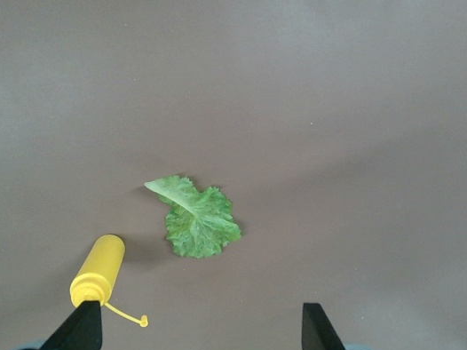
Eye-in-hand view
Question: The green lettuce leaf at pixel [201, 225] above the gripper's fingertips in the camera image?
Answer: Yes

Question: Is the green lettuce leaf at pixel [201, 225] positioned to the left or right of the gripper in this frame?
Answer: Left

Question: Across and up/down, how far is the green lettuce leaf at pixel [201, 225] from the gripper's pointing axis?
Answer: 2.7 cm to the left, 4.4 cm down

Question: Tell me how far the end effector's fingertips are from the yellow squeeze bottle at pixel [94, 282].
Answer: Approx. 28.4 cm

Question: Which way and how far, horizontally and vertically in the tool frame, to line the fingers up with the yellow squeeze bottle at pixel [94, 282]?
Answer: 14.4 cm to the left, 8.0 cm down

